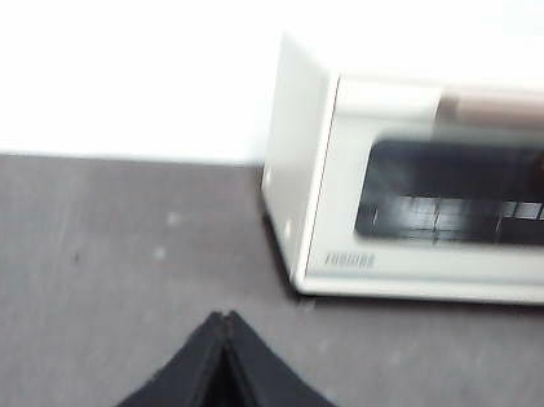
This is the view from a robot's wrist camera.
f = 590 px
Lining my fingers up with the oven at pixel (446, 178) takes a sideways move of 17 centimeters right.
The gripper's remaining advance to be level with the oven at pixel (446, 178) is 32 centimeters.
